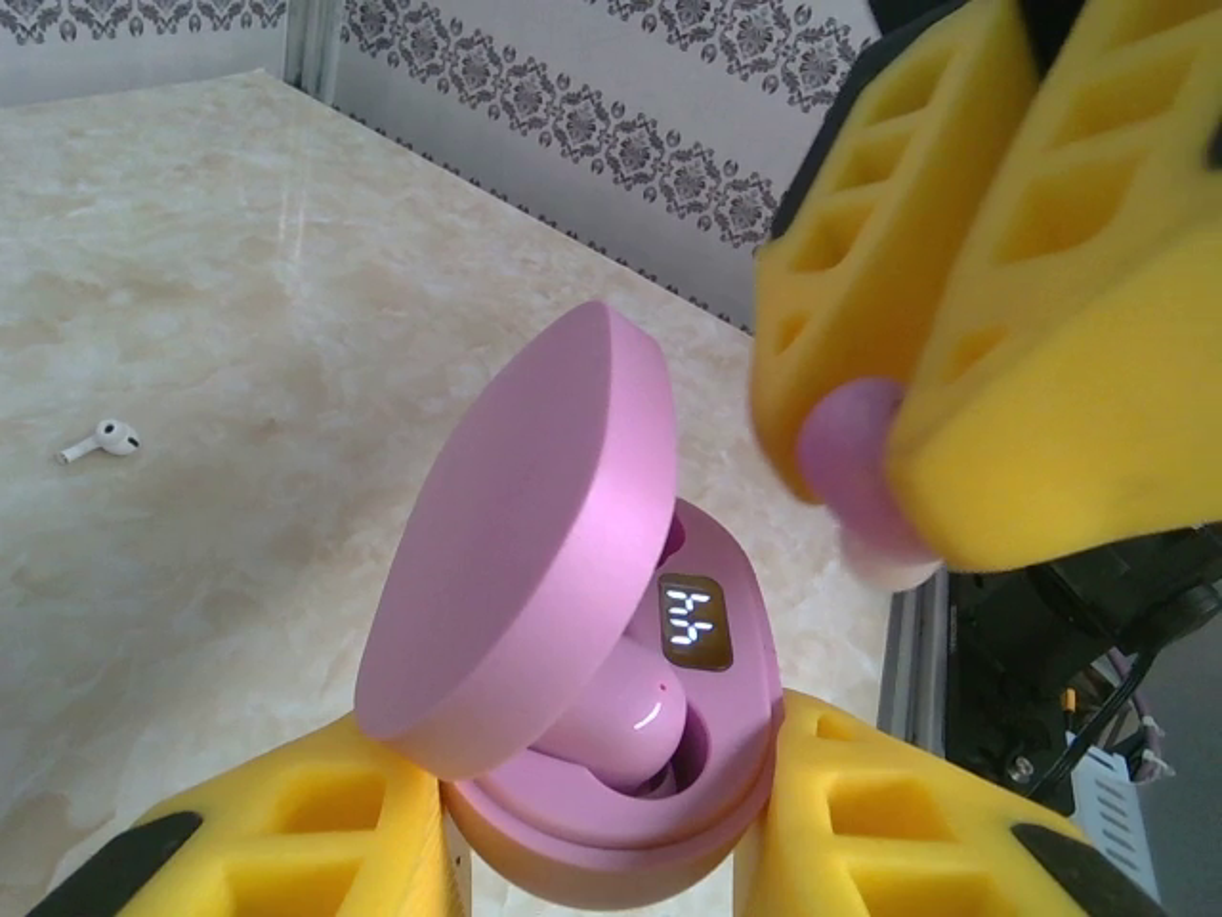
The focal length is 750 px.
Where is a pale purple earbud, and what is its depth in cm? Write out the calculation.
Location: (640, 717)
Endpoints: (587, 769), (671, 667)
Size in the image = √((671 - 587)² + (769 - 667)²) = 132 px
Physical size ≈ 1.3 cm
Depth = focal length × physical size / size in the image = 750 × 1.3 / 132 = 7.4 cm
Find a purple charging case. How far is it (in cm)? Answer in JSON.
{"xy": [631, 841], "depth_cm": 6.8}
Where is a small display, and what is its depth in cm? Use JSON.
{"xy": [692, 621], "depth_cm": 9.1}
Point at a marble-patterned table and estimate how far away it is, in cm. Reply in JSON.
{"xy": [287, 287], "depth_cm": 49.6}
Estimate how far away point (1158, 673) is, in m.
0.522
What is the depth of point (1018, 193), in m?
0.074
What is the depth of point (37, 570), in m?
0.302
